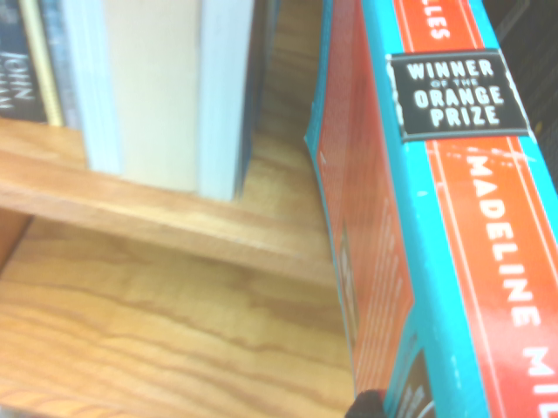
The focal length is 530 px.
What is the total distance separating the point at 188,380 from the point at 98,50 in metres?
0.40

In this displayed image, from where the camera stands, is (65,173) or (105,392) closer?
(65,173)

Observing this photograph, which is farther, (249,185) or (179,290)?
(179,290)

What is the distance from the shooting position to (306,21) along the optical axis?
36.9 centimetres

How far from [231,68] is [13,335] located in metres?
0.44

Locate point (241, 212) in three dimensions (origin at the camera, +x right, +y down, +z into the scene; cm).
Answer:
(-1.9, 0.4, 25.7)

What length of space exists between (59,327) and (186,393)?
0.475 ft

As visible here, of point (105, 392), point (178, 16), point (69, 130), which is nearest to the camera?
point (178, 16)

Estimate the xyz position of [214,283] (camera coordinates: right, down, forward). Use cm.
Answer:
(-7.4, 9.1, 60.2)

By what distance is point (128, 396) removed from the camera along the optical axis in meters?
0.51

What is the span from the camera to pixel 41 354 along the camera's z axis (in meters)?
0.52

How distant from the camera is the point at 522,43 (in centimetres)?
33.9

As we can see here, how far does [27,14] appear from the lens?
22.0 cm

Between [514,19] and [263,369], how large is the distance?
15.47 inches

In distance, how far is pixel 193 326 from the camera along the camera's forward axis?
56.5 centimetres

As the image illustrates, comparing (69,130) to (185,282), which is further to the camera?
(185,282)

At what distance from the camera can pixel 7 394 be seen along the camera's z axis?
0.49 metres

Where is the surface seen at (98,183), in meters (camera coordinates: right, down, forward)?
(-0.086, -0.010, 0.251)

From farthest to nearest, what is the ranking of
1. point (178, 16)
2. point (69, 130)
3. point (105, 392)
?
point (105, 392), point (69, 130), point (178, 16)

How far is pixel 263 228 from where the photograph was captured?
0.25m

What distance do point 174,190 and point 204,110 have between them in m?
0.05

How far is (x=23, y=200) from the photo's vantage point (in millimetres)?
247
